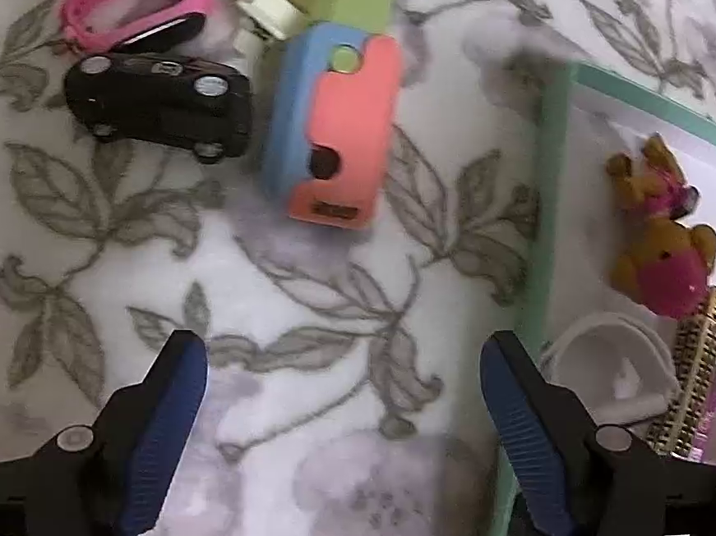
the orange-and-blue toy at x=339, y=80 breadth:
4 centimetres
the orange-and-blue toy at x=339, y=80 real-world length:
7 centimetres
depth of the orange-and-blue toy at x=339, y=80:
17 centimetres
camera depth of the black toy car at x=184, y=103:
16 centimetres
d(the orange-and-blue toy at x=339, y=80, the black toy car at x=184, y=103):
5 centimetres
